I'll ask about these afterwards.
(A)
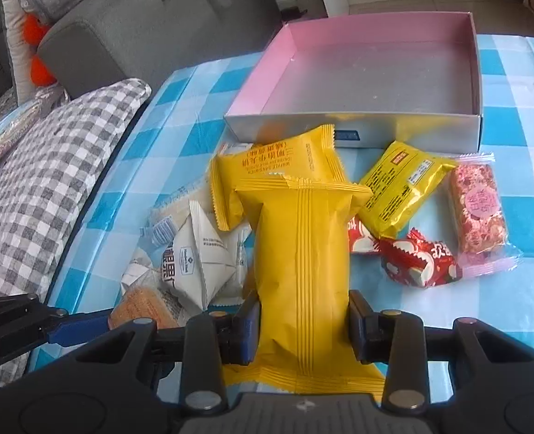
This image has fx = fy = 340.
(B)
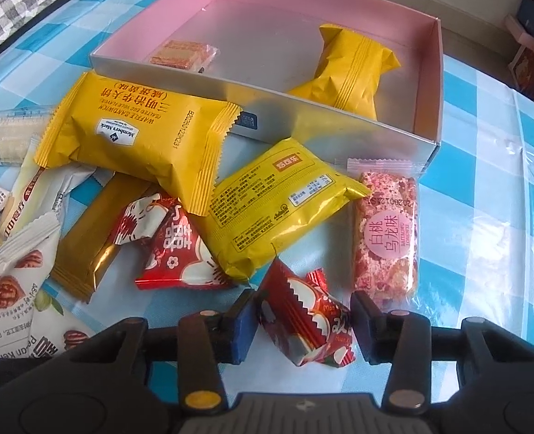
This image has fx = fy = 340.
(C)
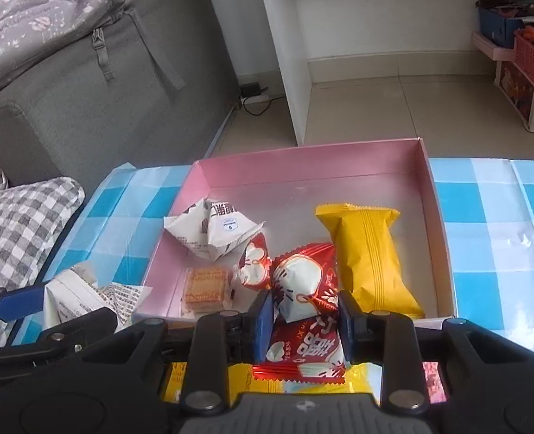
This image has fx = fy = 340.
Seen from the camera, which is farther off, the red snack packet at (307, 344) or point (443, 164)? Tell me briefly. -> point (443, 164)
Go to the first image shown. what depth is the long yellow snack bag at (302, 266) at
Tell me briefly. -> About 12.6 centimeters from the camera.
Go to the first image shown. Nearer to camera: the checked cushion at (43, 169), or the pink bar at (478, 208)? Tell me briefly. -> Closer: the pink bar
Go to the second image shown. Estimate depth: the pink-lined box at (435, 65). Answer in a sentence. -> That's 23.5 centimeters.
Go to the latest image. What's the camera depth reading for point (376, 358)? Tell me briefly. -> Looks like 9.2 centimeters.
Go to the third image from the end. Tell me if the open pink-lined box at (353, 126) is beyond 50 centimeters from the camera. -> No
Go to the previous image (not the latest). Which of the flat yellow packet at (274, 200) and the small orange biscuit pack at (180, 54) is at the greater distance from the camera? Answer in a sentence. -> The small orange biscuit pack is more distant.
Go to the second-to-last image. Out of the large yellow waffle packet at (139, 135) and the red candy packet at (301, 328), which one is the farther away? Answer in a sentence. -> The more distant is the large yellow waffle packet.
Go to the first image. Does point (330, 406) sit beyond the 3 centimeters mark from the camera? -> Yes
